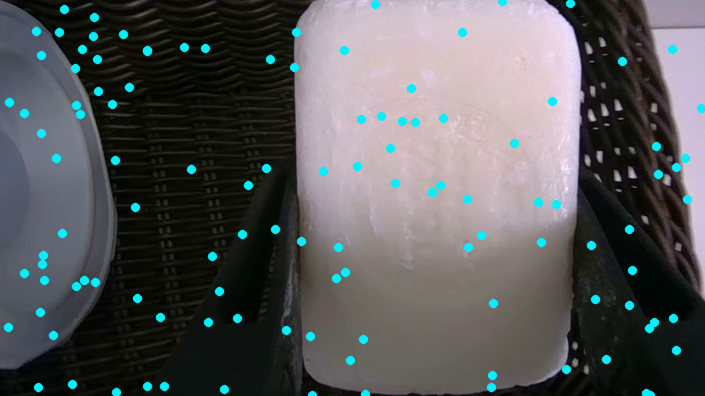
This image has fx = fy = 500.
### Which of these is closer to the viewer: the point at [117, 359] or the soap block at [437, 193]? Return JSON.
{"result": "soap block at [437, 193]"}

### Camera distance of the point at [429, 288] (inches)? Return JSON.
{"result_in": 4.2}

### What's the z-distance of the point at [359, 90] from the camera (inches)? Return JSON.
{"result_in": 4.1}

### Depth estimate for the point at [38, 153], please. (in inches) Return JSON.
{"result_in": 7.0}

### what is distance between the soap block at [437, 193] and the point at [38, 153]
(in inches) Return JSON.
{"result_in": 5.7}

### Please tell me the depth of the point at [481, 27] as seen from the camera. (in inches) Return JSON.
{"result_in": 4.0}

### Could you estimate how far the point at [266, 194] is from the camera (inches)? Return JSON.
{"result_in": 4.5}

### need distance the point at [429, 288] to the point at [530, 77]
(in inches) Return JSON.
{"result_in": 2.0}

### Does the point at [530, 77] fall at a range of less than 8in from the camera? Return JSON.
{"result": true}

